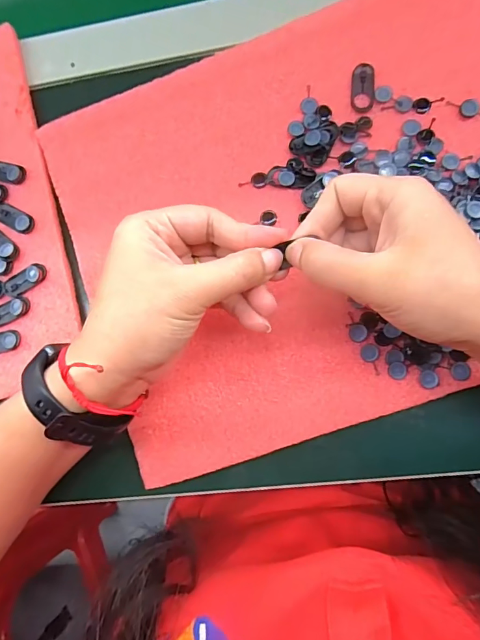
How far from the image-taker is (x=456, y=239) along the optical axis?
18.6 cm

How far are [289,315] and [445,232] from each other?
4.38 inches

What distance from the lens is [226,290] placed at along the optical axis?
0.21 meters

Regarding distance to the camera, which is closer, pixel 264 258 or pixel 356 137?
pixel 264 258

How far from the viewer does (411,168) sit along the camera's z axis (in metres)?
0.27

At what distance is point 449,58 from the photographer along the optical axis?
27.8cm

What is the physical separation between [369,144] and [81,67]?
222mm

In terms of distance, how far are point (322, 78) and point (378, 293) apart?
0.18 metres

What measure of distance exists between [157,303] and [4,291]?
0.521ft

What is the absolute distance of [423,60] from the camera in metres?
0.28

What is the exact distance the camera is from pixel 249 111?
11.51 inches

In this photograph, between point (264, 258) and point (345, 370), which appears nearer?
point (264, 258)

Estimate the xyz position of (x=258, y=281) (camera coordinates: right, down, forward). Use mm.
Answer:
(9, -20, 220)

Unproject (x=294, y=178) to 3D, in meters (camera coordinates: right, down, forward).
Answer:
(0.035, -0.091, 0.277)

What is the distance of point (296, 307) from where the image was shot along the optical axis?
275 mm

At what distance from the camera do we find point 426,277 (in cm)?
18.3

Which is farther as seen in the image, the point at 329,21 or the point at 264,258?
the point at 329,21

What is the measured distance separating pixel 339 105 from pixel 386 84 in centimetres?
3.2

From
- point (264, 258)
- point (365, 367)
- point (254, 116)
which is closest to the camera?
point (264, 258)

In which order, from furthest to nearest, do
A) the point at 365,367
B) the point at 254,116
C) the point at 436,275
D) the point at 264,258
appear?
the point at 254,116
the point at 365,367
the point at 264,258
the point at 436,275

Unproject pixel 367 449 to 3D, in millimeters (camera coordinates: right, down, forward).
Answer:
(78, 79, 263)

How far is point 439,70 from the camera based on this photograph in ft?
0.91
